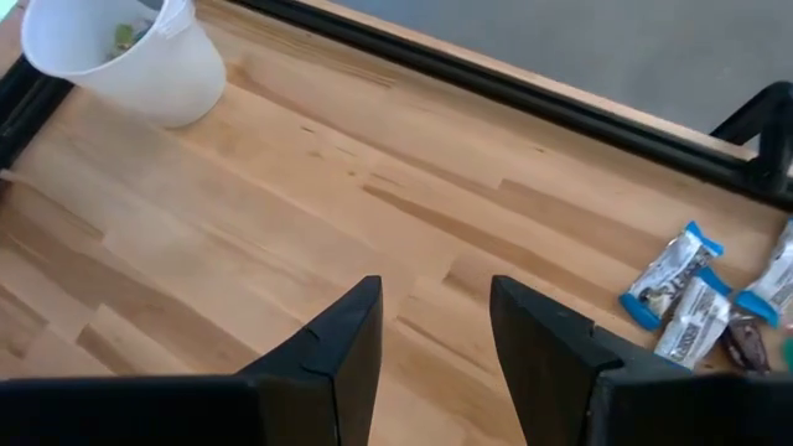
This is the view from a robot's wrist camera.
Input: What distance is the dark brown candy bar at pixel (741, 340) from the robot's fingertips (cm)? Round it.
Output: 32
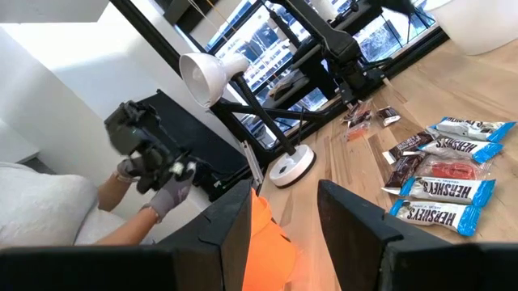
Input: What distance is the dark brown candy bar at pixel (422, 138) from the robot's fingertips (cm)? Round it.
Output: 36
